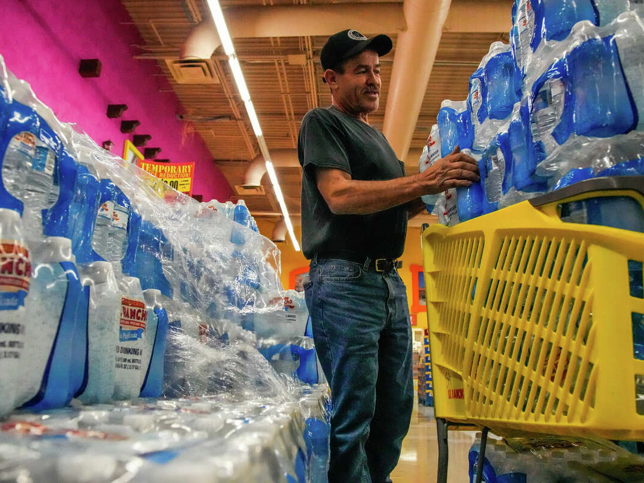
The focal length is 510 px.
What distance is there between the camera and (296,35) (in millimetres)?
6449

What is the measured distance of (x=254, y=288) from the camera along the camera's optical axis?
289cm

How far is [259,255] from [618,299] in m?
2.45

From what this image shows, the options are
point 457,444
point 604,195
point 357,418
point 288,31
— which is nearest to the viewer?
point 604,195

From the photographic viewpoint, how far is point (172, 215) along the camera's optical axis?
2198 mm

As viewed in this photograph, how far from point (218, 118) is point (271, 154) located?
63.3 inches

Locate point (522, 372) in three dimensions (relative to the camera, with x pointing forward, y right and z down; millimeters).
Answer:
(950, 378, 247)

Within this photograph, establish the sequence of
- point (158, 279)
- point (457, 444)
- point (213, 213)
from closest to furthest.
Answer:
point (158, 279)
point (213, 213)
point (457, 444)

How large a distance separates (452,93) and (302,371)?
7119 millimetres

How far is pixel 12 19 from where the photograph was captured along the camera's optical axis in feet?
14.1

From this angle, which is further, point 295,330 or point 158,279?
point 295,330

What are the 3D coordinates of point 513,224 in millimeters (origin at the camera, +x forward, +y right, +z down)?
(1002, 381, -33)

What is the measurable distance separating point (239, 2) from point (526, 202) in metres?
6.45

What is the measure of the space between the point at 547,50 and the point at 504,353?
0.67 metres

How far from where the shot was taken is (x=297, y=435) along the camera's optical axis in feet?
3.77

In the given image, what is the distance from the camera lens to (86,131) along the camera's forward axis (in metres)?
5.67

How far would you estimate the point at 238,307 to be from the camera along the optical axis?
260cm

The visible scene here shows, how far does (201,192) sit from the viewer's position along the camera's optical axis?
35.3 ft

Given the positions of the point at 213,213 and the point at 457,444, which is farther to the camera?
the point at 457,444

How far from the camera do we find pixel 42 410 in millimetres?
946

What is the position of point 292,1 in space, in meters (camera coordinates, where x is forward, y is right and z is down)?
(6.48, -0.37, -3.04)

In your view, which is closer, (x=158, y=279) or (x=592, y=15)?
(x=592, y=15)

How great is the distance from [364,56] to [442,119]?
42 cm
